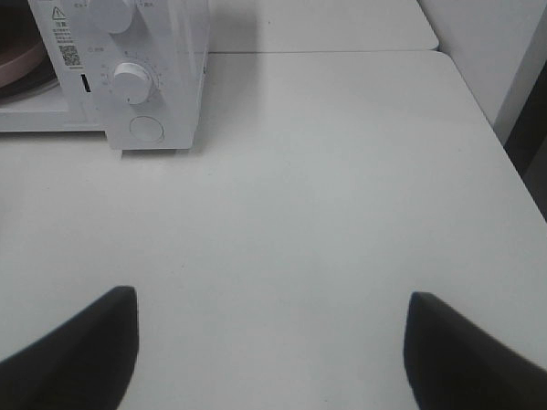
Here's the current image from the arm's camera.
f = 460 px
To grasp the microwave located at (116, 68), the jaws have to slide left.
The approach-axis offset between the TCP and the microwave located at (116, 68) is 36 centimeters.
